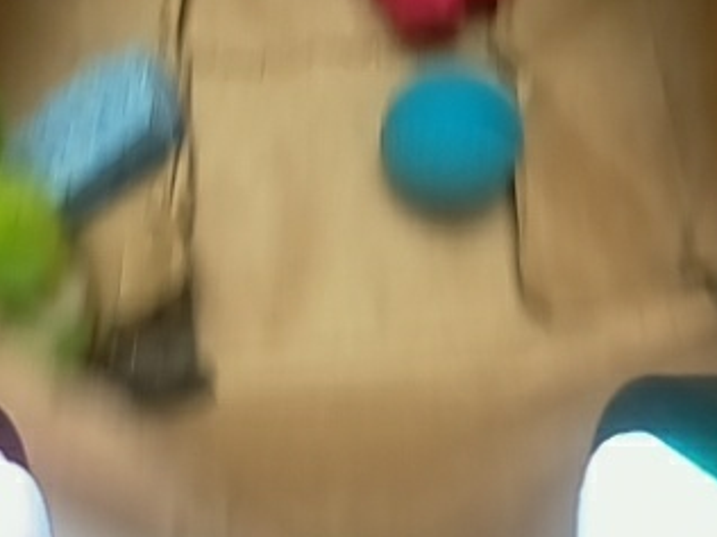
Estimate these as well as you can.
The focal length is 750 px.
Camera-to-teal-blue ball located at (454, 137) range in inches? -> About 7.9 inches.
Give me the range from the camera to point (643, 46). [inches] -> About 9.4 inches.
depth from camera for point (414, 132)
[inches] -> About 8.0 inches.
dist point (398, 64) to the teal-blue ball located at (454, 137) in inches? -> About 1.8 inches.
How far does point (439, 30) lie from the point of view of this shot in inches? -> About 9.3 inches.
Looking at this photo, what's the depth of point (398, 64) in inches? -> About 9.2 inches.
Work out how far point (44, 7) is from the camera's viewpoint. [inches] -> About 8.7 inches.
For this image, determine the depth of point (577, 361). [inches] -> About 9.1 inches.
